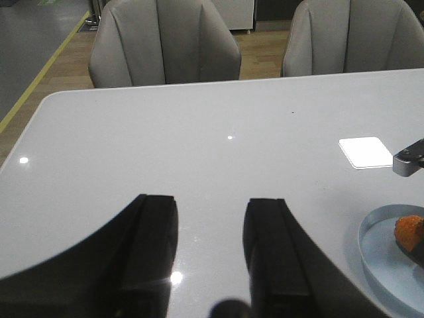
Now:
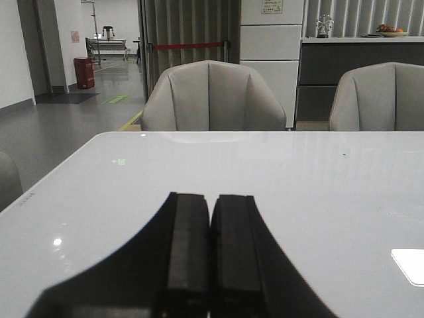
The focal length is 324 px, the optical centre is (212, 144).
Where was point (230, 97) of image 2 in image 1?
[183, 32]
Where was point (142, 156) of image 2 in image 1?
[97, 127]
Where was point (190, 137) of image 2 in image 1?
[144, 94]
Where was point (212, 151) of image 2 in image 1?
[168, 115]
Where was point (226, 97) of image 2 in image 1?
[178, 32]
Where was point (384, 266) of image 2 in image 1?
hidden
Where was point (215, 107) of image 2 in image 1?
[168, 43]
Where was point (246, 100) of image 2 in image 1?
[199, 35]
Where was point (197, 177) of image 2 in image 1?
[155, 155]
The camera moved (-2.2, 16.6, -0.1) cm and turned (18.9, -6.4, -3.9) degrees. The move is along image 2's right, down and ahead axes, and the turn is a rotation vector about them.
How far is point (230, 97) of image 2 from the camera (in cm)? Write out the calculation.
Same point in image 1: (183, 32)
Lens distortion: small
With the camera's turn undone = (183, 32) rotated by (-18.9, 6.4, 3.9) degrees = (224, 143)
Shift in y = 143 - 97 = 46 px
Pixels from centre = 143 - 144 = -1 px
Depth = (focal length * move down - pixels from centre * move ahead) / shift = (324 * 16.6 - (-1) * (-0.1)) / 46 = (5378.4 - 0.1) / 46 = 5378.3 / 46 = 116.9 cm
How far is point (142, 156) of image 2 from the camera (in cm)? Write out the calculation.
Same point in image 1: (97, 127)
Lens distortion: small
With the camera's turn undone = (97, 127) rotated by (-18.9, 6.4, 3.9) degrees = (131, 228)
Shift in y = 228 - 156 = 72 px
Pixels from centre = 228 - 144 = 84 px
Depth = (focal length * move down - pixels from centre * move ahead) / shift = (324 * 16.6 - 84 * (-0.1)) / 72 = (5378.4 - (-8.4)) / 72 = 5386.8 / 72 = 74.8 cm
